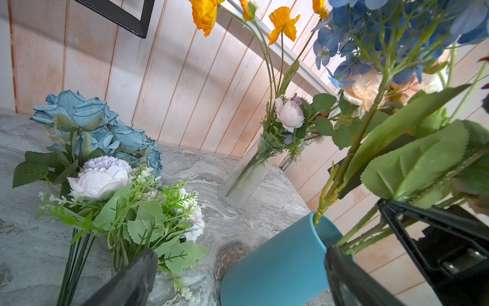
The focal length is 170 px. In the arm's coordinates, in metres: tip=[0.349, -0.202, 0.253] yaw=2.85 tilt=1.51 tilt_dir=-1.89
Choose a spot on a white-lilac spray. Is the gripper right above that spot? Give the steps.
White-lilac spray: pixel (106, 182)
Spot straight below the gripper: below the picture
Gap right in the picture ≈ -0.116 m
Gap up in the picture ≈ 0.101 m
Picture right, in the arm's axes = (cos(yaw), sin(yaw)) = (cos(2.85), sin(2.85)) = (-0.958, 0.287)
Picture up, in the arm's axes = (-sin(yaw), cos(yaw)) = (-0.287, -0.958)
Move = gap right · picture right + gap up · picture up = -0.116 · (-0.958, 0.287) + 0.101 · (-0.287, -0.958) = (0.082, -0.130) m
Target = tip + move = (0.349, -0.202) + (0.082, -0.130) = (0.431, -0.332) m
Distance to move = √(0.082² + (-0.130)²) = 0.154 m
Lined up (within 0.02 m)? 0.154 ≥ 0.02, so no
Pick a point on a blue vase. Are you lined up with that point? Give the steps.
Blue vase: pixel (280, 259)
Spot straight below the gripper: below the picture
Gap right in the picture ≈ 0.111 m
Gap up in the picture ≈ 0.074 m
Picture right, in the arm's axes = (cos(yaw), sin(yaw)) = (cos(2.85), sin(2.85)) = (-0.958, 0.287)
Picture up, in the arm's axes = (-sin(yaw), cos(yaw)) = (-0.287, -0.958)
Move = gap right · picture right + gap up · picture up = 0.111 · (-0.958, 0.287) + 0.074 · (-0.287, -0.958) = (-0.128, -0.039) m
Target = tip + move = (0.349, -0.202) + (-0.128, -0.039) = (0.221, -0.241) m
Distance to move = √((-0.128)² + (-0.039)²) = 0.134 m
Lined up (within 0.02 m)? 0.134 ≥ 0.02, so no
